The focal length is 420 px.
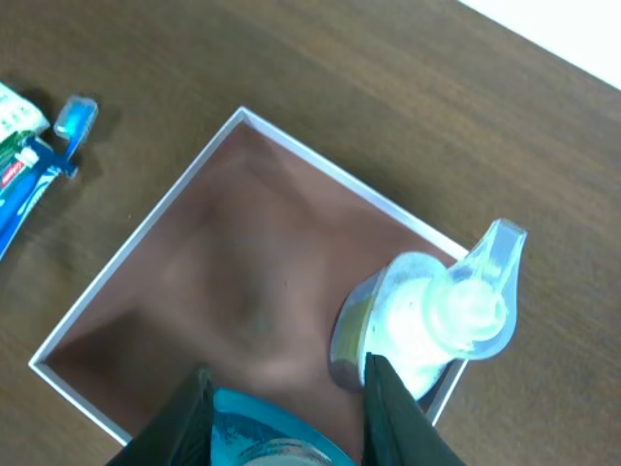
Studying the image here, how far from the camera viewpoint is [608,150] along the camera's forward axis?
15.90 inches

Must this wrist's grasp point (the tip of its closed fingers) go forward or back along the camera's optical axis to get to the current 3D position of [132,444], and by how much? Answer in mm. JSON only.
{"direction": "back", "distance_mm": 36}

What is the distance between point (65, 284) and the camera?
0.302 m

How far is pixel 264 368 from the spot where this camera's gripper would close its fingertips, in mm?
223

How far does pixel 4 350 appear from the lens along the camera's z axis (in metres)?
0.283

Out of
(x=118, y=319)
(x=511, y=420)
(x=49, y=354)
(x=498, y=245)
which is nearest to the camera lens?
(x=498, y=245)

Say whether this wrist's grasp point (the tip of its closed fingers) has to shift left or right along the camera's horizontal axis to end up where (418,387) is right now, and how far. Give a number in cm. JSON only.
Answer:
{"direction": "right", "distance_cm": 6.4}

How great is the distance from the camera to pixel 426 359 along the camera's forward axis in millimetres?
199

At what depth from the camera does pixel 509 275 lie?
170 millimetres

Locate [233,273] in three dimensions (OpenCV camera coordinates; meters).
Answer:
(-0.060, 0.032, 0.323)

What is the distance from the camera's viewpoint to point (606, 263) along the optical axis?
37.1 centimetres

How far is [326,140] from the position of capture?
1.208 ft

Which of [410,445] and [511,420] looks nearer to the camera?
[410,445]

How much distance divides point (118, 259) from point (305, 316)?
150 mm

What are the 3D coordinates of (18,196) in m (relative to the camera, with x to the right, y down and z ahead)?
(-0.219, -0.028, 0.293)

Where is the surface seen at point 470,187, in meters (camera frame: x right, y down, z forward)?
(0.135, -0.039, 0.374)

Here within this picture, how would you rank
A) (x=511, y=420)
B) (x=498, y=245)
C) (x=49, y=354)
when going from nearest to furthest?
(x=498, y=245)
(x=49, y=354)
(x=511, y=420)

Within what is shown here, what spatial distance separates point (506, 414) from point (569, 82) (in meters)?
0.310

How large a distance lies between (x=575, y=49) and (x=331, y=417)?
0.398 m

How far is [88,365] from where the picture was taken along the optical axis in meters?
0.277

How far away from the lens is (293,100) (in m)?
0.375

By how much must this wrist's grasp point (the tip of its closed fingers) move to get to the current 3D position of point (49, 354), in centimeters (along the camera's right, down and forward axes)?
(-13.1, 3.1, 11.8)

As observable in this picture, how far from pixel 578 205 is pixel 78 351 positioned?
16.18 inches

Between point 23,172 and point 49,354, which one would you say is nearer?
point 49,354

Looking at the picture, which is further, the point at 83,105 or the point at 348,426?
the point at 83,105

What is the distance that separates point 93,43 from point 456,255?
1.172 feet

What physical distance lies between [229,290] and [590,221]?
1.017ft
